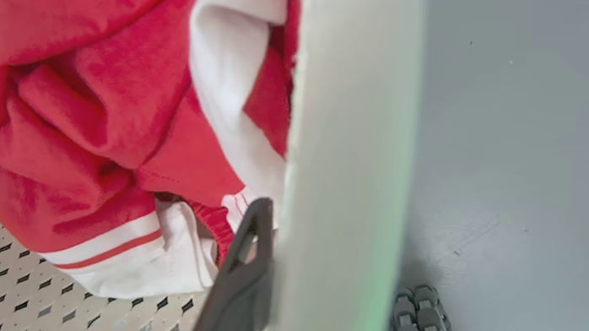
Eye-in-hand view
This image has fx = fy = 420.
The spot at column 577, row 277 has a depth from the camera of 0.43m.
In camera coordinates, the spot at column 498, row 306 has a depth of 0.45m.
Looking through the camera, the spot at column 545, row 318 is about 0.45m away.
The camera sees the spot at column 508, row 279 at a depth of 0.44m.
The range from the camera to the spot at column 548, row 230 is 0.42m.
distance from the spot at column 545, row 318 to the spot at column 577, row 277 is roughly 0.06m
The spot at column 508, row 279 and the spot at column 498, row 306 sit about 0.03m from each other.
